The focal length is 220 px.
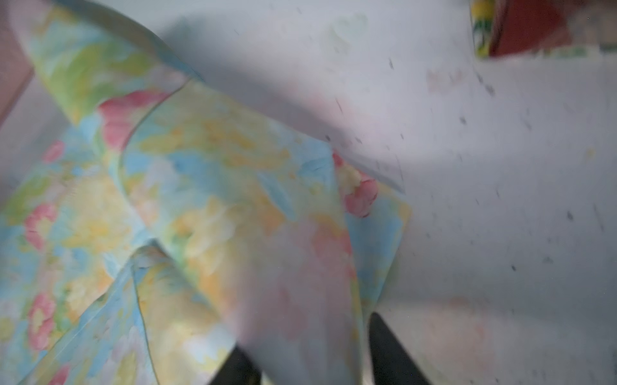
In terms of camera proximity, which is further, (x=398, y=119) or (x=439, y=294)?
(x=398, y=119)

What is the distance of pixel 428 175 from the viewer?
0.17m

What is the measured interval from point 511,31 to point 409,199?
0.426 feet

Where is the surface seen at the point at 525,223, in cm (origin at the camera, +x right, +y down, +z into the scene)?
(15.1, 1.5, 15.5)

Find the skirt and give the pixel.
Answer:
(200, 199)

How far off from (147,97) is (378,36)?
210 millimetres

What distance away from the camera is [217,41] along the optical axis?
25.9 cm

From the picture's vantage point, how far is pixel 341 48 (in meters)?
0.22

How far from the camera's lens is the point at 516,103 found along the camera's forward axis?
175mm

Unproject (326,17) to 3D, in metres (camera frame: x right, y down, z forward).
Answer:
(0.015, -0.185, 0.234)

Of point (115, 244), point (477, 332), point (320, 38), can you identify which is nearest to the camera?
point (477, 332)

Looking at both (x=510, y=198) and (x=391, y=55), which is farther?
(x=391, y=55)

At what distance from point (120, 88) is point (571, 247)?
0.934ft

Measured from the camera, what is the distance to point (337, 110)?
0.671 ft

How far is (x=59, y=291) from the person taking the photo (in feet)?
0.66

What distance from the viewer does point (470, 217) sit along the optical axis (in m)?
0.16

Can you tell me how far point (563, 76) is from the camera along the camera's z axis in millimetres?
172

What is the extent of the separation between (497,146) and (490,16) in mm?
112
